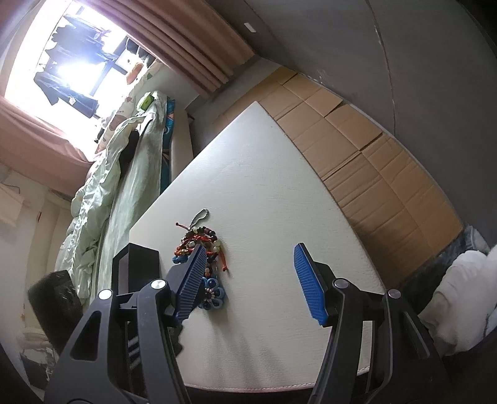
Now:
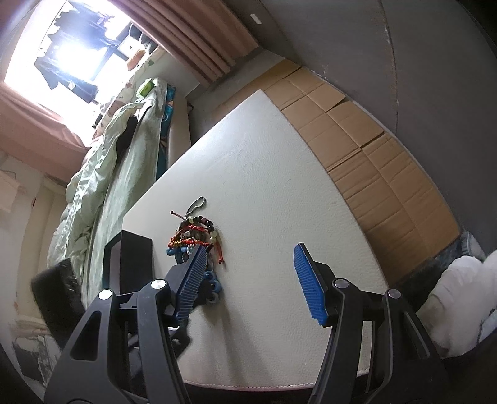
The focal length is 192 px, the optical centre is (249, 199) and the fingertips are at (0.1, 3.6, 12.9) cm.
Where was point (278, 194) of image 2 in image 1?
[277, 203]
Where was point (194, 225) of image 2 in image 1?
[199, 235]
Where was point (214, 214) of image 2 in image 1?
[217, 225]
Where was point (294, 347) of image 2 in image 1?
[295, 348]
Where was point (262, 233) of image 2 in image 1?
[263, 240]
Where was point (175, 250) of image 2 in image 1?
[182, 258]
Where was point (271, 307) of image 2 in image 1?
[272, 310]
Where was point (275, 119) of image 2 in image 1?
[271, 130]
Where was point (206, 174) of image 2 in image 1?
[208, 187]
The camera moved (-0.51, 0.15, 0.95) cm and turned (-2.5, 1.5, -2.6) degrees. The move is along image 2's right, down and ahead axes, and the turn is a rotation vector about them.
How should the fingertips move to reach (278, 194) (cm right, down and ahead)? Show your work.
Same point in image 1: (277, 203)
Lens distortion: small
Without the rotation = (277, 203) rotated by (2.5, -1.5, 2.6) degrees = (272, 196)
Disparity in x = 272 - 278 = -6 px, too small to triangulate
Depth ≈ 18.2 cm
Right of the camera = (x - centre x) × depth / focal length = (278 - 249) × 18.2 / 192 = 2.7 cm
Down from the camera = (y - centre y) × depth / focal length = (194 - 199) × 18.2 / 192 = -0.5 cm
From the fingertips = (right, down, depth) - fingertips = (2.7, -0.5, 18.2) - (0.1, 3.6, 12.9) = (2.6, -4.1, 5.3) cm
If I closed now, would that point be between the fingertips? no
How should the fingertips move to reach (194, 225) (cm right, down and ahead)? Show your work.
Same point in image 1: (199, 235)
Lens distortion: small
Without the rotation = (199, 235) rotated by (2.5, -1.5, 2.6) degrees = (193, 224)
Disparity in x = 193 - 194 = -1 px, too small to triangulate
Depth ≈ 22.3 cm
Right of the camera ≈ -6.5 cm
Down from the camera ≈ 3.2 cm
From the fingertips = (right, down, depth) - fingertips = (-6.5, 3.2, 22.3) - (0.1, 3.6, 12.9) = (-6.6, -0.4, 9.4) cm
If I closed now, would that point be between the fingertips? no
